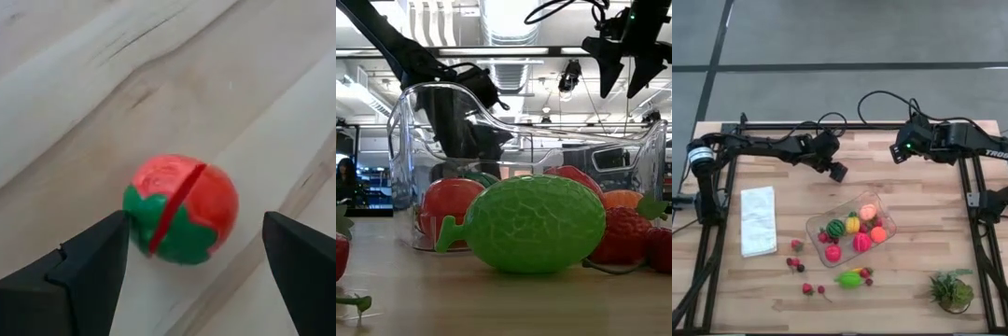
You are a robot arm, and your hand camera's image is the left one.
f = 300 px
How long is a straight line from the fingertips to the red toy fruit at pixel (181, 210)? 0.4 in
